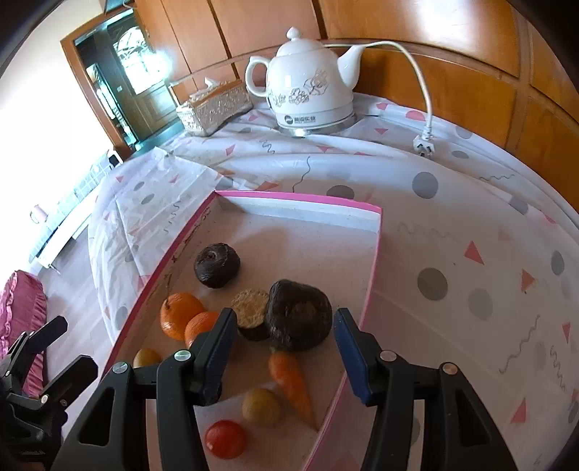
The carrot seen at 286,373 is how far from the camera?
5 inches
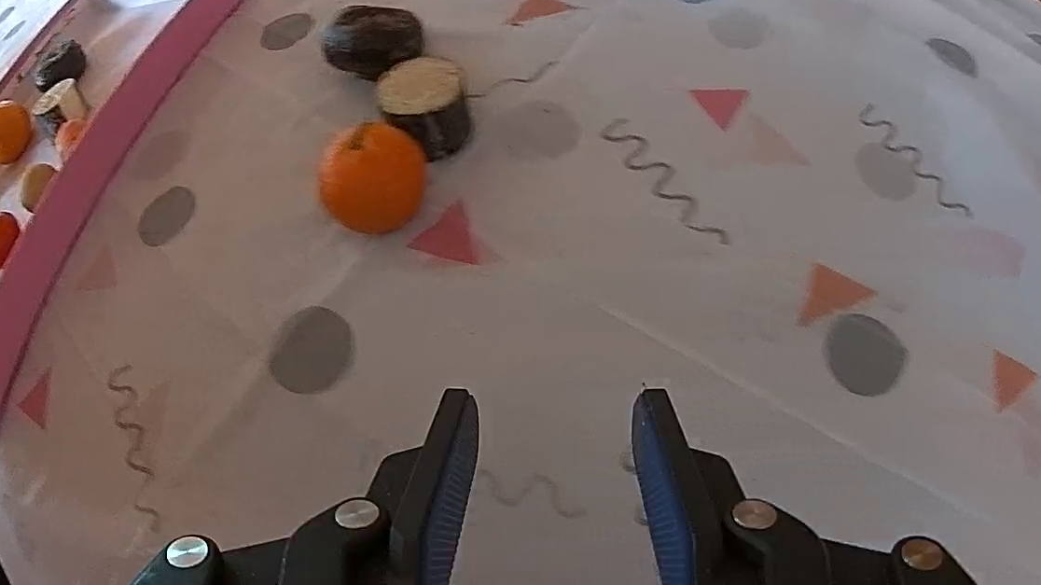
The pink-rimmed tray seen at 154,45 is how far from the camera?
9 inches
